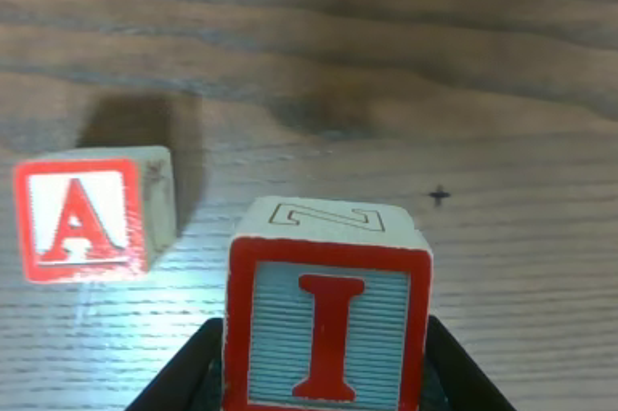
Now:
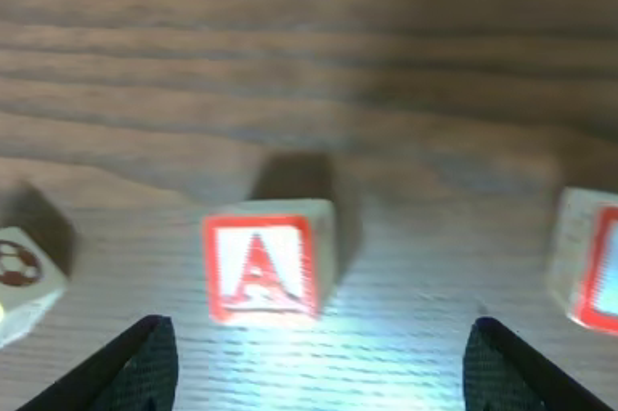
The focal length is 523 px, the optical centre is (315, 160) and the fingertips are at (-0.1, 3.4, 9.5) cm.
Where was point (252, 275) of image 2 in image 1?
[70, 226]
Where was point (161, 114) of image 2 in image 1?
out of view
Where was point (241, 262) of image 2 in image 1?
[57, 212]
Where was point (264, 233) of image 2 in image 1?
[83, 179]
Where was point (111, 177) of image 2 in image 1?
out of view
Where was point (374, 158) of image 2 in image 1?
[219, 101]
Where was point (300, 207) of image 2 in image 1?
[130, 152]
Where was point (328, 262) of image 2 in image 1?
[163, 211]
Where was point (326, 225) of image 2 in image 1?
[161, 172]
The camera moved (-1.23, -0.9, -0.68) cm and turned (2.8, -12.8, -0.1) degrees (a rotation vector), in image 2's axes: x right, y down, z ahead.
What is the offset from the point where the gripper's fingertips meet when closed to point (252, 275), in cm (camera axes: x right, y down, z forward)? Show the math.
Match in image 1: (70, 226)
Lens distortion: small
With the camera's turn undone = (70, 226) rotated by (-2.8, 12.8, 0.1) degrees = (200, 246)
Shift in x = 200 - 252 = -52 px
Pixels from centre = 200 - 315 = -115 px
Depth = (focal length * move right - pixels from centre * move ahead) / shift = (523 * (-1.23) - (-115) * (-0.68)) / (-52) = (-643.29 - 78.2) / (-52) = -721.49 / (-52) = 13.9 cm
Right of the camera = (x - centre x) * depth / focal length = (252 - 315) * 13.9 / 523 = -1.7 cm
Down from the camera = (y - centre y) * depth / focal length = (275 - 160) * 13.9 / 523 = 3.1 cm
From the fingertips = (right, down, depth) - fingertips = (-1.7, 3.1, 13.9) - (-0.1, 3.4, 9.5) = (-1.6, -0.3, 4.4) cm
If I closed now, would that point be between the fingertips? no
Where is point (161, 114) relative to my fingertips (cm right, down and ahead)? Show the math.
Match in image 1: out of view, so can't triangulate
Estimated depth ~ 17.6 cm
Right of the camera = (x - centre x) * depth / focal length = (161 - 315) * 17.6 / 523 = -5.2 cm
Down from the camera = (y - centre y) * depth / focal length = (114 - 160) * 17.6 / 523 = -1.5 cm
From the fingertips = (right, down, depth) - fingertips = (-5.2, -1.5, 17.6) - (-0.1, 3.4, 9.5) = (-5.1, -4.9, 8.1) cm
If I closed now, would that point be between the fingertips? no
